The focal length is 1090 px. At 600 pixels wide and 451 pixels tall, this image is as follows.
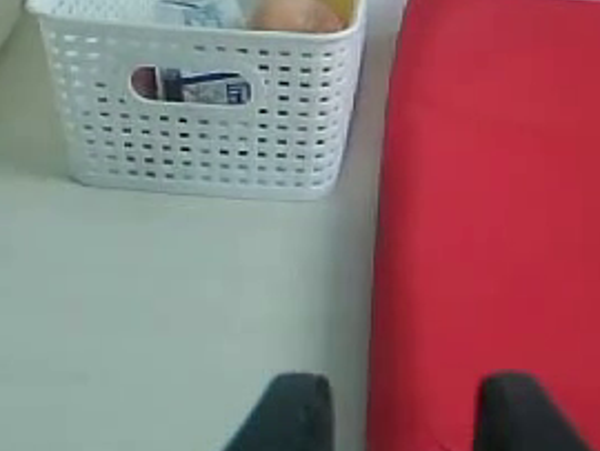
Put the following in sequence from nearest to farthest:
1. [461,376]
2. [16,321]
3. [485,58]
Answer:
[461,376], [16,321], [485,58]

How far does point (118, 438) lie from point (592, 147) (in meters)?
0.279

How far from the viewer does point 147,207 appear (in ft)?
1.690

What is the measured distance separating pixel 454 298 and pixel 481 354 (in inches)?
1.22

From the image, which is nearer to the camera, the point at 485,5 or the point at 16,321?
the point at 16,321

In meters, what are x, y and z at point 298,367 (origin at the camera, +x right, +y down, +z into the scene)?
(0.000, 0.054, 0.421)

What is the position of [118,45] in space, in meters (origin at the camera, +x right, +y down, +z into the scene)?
(-0.078, -0.079, 0.481)

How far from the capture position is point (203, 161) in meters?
0.513

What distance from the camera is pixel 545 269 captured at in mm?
451

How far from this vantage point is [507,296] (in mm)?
434

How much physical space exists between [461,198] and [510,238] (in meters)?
0.033

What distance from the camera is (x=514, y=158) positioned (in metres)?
0.523

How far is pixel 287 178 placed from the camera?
0.513 metres

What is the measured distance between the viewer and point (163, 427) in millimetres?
396

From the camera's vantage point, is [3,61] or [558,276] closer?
[558,276]

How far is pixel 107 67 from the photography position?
0.490 meters

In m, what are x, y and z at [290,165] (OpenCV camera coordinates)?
(-0.005, -0.028, 0.509)

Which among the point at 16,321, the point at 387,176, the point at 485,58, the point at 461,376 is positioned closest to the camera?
the point at 461,376

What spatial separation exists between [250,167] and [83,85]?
8.3 centimetres

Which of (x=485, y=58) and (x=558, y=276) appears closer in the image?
(x=558, y=276)

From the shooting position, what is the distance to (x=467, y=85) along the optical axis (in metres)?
0.575

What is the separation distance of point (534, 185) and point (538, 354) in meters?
0.121

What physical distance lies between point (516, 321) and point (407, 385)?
0.208ft
